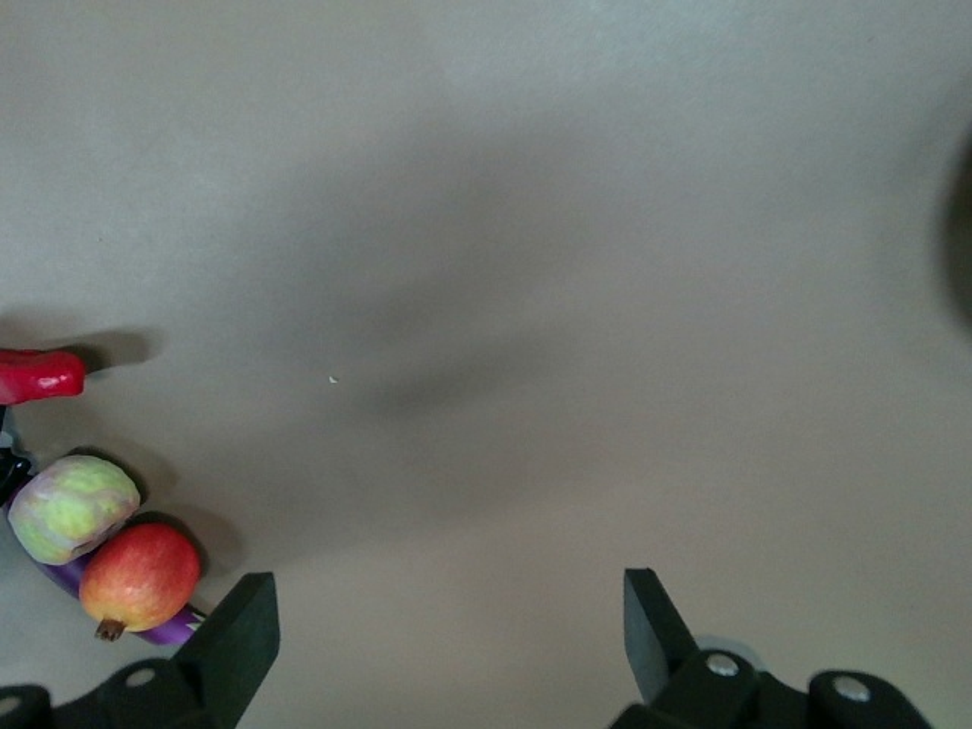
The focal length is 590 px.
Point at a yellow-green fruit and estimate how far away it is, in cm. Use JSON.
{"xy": [70, 509], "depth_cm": 42.1}
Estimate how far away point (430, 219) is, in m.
0.354
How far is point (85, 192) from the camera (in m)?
0.365
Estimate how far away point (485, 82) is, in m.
0.318
